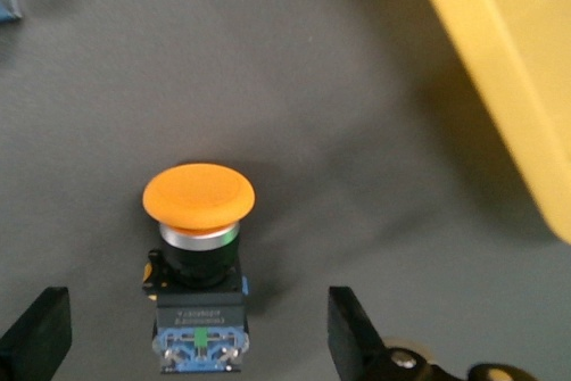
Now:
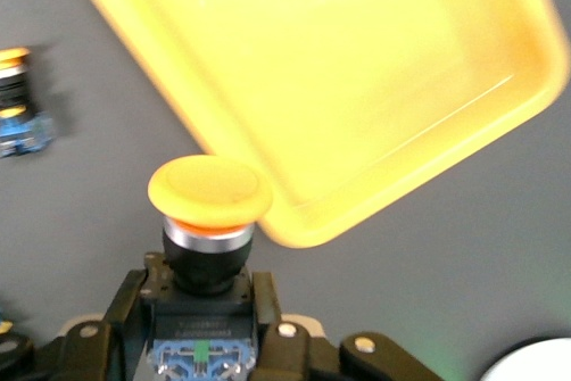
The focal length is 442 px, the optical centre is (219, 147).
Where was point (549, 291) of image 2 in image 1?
out of view
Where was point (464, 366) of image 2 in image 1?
out of view
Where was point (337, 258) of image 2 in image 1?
out of view
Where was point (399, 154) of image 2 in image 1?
out of view
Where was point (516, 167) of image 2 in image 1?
out of view
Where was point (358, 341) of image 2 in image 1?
on the gripper
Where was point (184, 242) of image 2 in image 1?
moved
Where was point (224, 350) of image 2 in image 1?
moved
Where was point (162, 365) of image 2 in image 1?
moved
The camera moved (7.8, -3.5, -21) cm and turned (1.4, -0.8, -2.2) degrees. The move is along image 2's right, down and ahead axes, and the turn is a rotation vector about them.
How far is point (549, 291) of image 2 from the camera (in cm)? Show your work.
Same point in image 1: out of view, so can't triangulate
Depth by eye: about 43.3 cm
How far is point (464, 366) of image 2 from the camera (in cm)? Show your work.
Same point in image 1: out of view, so can't triangulate
Depth by eye: about 46.1 cm
